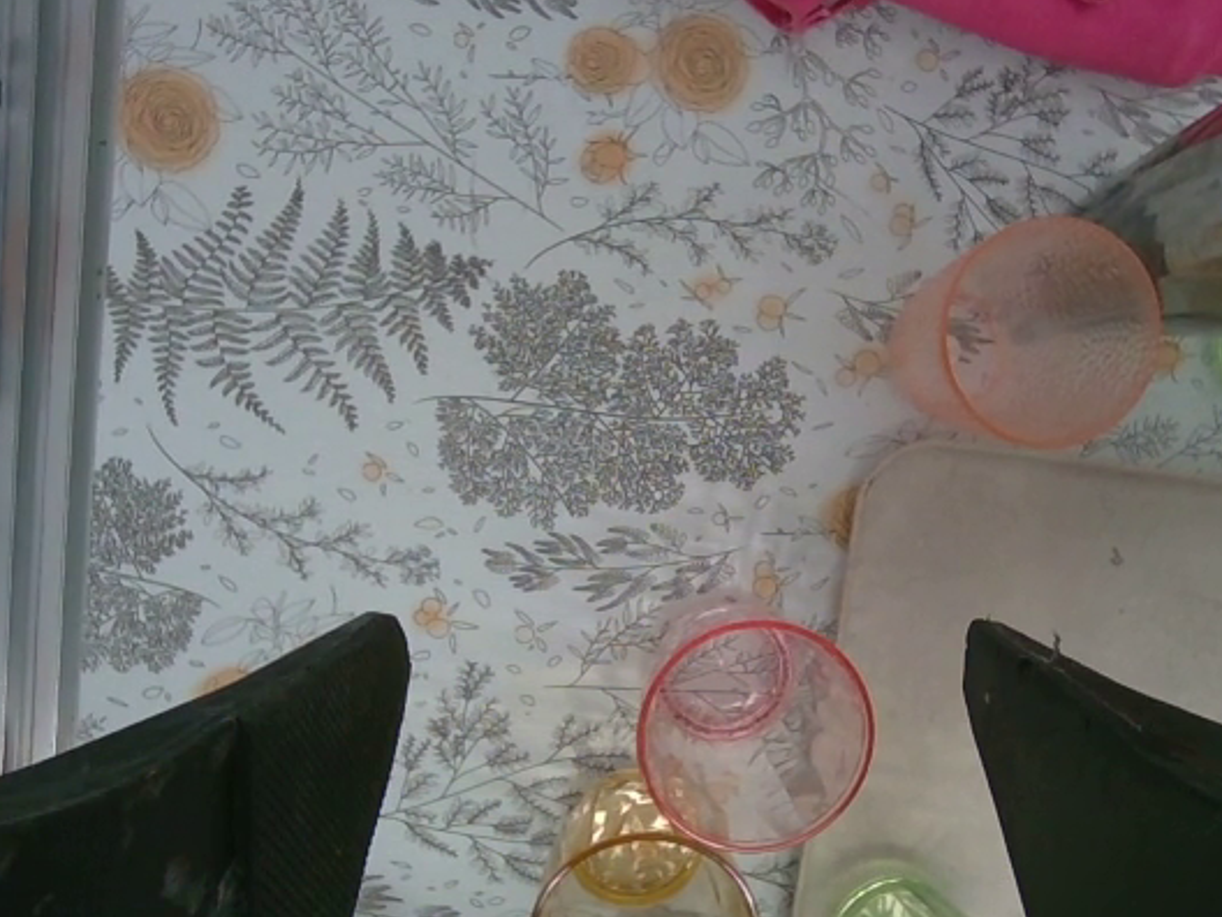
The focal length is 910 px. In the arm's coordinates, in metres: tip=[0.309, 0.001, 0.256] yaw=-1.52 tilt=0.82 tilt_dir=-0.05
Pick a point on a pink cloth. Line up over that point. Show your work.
Pink cloth: pixel (1158, 21)
Spot straight below the gripper: (629, 530)
Offset right in the picture: about 0.213 m
Offset up in the picture: about 0.208 m
Picture right, in the arm's axes = (cos(yaw), sin(yaw)) = (cos(-1.52), sin(-1.52)) = (0.051, -0.999)
Picture up, in the arm's axes = (-sin(yaw), cos(yaw)) = (0.999, 0.051)
Move = offset right * picture right + offset up * picture up = 0.213 * (0.051, -0.999) + 0.208 * (0.999, 0.051) = (0.219, -0.202) m
Goal = tip + move = (0.309, 0.001) + (0.219, -0.202) = (0.528, -0.201) m
Distance to move = sqrt(0.219^2 + (-0.202)^2) = 0.298 m
Lined up before the move (within 0.02 m)? 0.298 >= 0.02, so no
